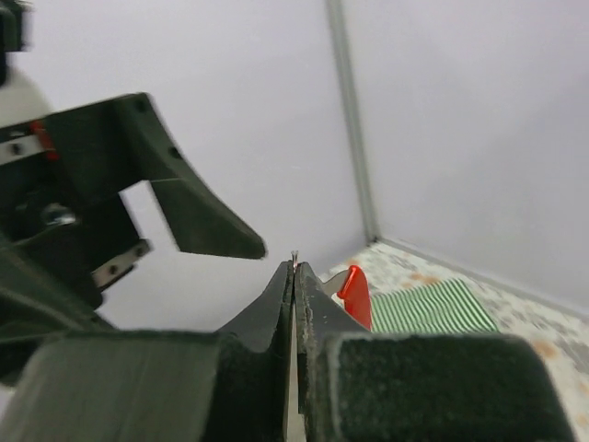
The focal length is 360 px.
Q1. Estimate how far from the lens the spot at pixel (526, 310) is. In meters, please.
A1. The depth is 0.671 meters.

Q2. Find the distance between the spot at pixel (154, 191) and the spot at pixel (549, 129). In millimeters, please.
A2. approx 623 millimeters

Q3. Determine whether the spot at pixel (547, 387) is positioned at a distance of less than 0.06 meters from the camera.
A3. yes

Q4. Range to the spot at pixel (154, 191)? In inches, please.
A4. Roughly 8.6 inches.

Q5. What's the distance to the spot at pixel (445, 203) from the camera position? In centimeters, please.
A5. I'd estimate 81.4 centimeters.

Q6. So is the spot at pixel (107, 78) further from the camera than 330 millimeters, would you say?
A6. yes

